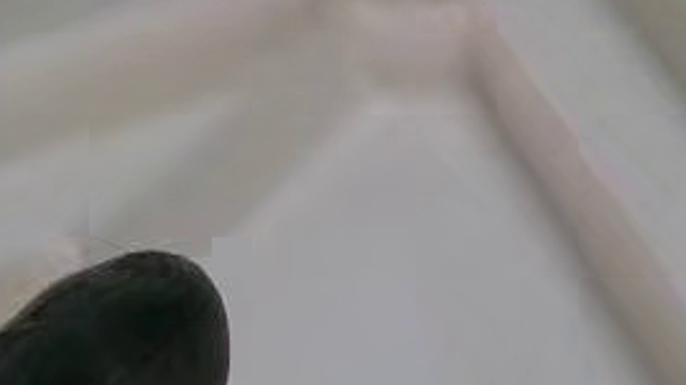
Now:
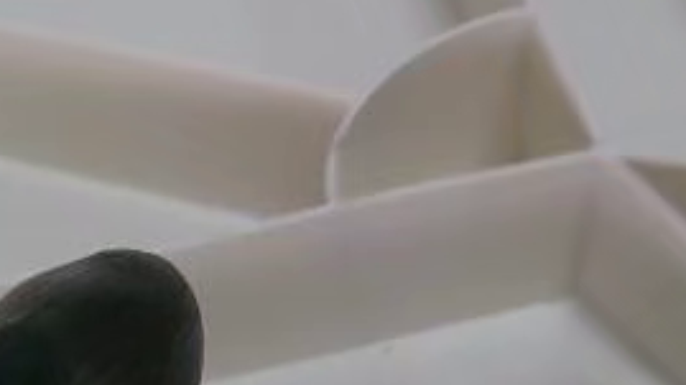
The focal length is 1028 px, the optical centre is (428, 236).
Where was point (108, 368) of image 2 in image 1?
on the gripper
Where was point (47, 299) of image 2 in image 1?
on the gripper
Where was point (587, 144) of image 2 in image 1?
out of view
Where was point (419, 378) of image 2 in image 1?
out of view
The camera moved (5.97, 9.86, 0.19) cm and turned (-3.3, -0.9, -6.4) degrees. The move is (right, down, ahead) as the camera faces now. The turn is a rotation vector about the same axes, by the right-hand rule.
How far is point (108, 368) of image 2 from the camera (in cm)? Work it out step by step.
Same point in image 1: it moves with the camera, so can't triangulate
Estimated depth ~ 8.0 cm
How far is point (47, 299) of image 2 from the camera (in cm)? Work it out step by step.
Same point in image 1: it moves with the camera, so can't triangulate
Estimated depth ~ 8.1 cm
